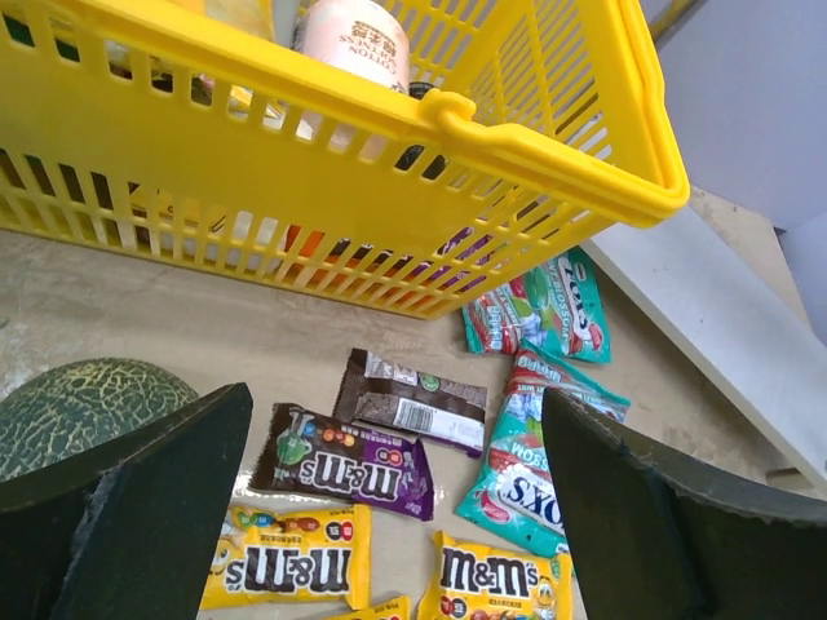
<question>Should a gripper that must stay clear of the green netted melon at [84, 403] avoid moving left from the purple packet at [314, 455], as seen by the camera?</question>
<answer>Yes.</answer>
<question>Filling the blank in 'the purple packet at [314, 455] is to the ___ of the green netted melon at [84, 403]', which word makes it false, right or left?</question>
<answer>Left.</answer>
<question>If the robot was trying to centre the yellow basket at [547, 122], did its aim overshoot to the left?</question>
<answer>Yes.</answer>
